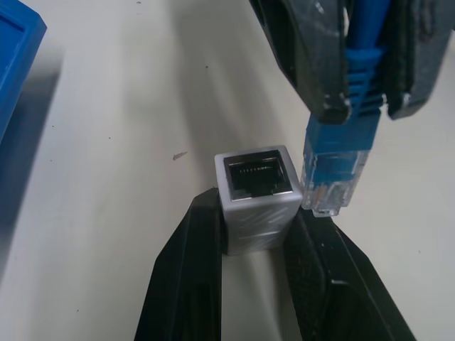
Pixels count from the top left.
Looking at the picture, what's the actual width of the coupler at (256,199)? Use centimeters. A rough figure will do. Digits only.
2
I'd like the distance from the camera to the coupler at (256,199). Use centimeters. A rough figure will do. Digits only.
7
